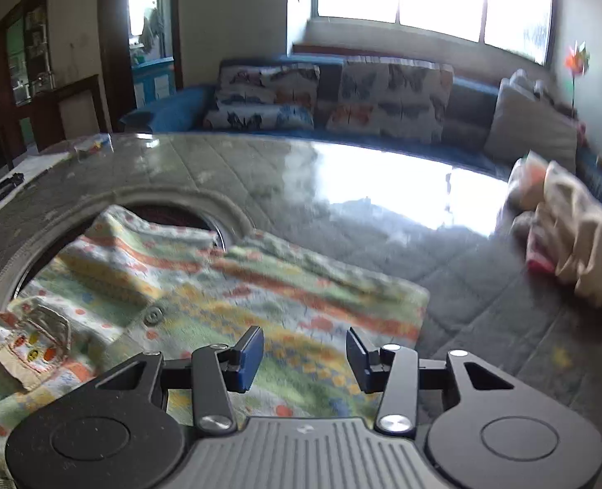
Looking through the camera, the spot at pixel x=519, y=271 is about 0.246 m away.
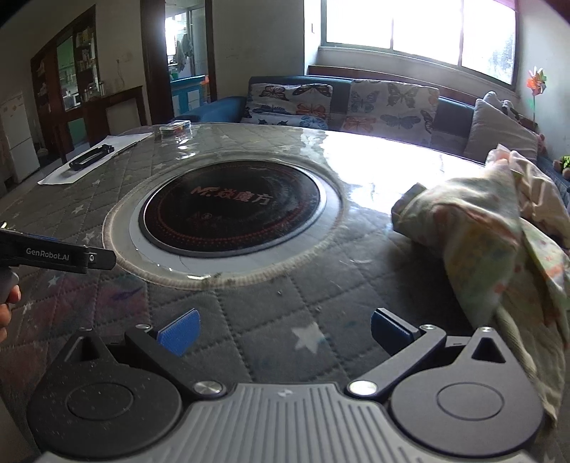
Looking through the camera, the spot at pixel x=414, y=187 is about 0.252 m away.
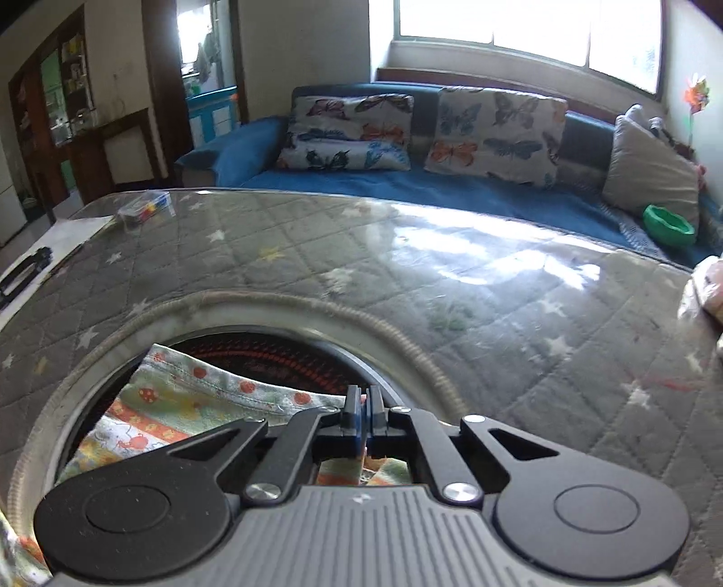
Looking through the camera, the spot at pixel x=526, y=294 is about 0.252 m away.
